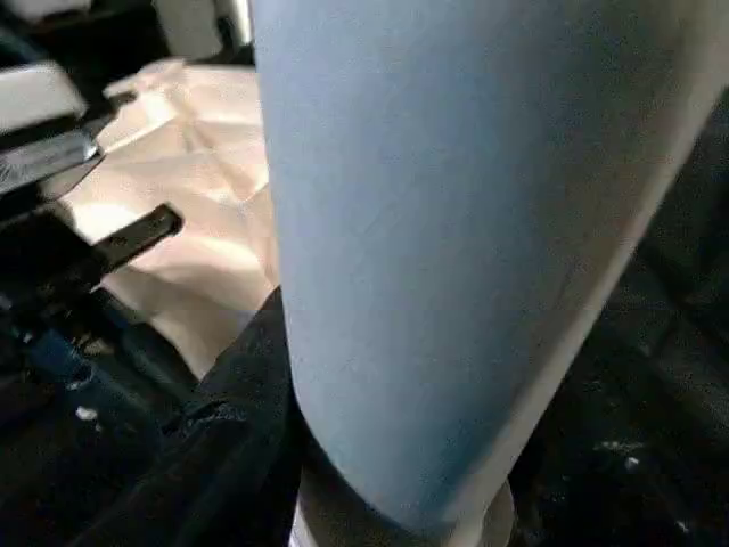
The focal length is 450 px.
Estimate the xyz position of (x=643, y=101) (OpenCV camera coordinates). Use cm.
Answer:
(2.4, -1.5, 3.8)

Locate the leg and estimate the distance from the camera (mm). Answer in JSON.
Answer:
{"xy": [456, 228], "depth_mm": 44}

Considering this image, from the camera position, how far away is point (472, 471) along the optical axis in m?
0.066

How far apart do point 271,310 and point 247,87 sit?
522mm

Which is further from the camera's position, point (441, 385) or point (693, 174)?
point (693, 174)

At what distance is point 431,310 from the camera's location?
0.163 ft

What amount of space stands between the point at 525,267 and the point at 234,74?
1.920ft

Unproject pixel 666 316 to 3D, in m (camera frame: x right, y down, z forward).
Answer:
(0.156, 0.020, 0.230)

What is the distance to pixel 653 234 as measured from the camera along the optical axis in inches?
11.13

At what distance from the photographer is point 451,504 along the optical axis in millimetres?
69

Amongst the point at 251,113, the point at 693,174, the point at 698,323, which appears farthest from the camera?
the point at 251,113

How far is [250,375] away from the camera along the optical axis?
67 millimetres

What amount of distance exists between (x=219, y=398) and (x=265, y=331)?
17 mm

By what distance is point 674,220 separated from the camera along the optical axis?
11.40 inches

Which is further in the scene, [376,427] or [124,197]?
[124,197]

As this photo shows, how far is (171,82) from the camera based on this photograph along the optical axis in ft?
1.716

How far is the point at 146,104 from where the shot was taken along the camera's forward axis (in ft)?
1.612

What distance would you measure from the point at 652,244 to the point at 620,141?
28.1 centimetres
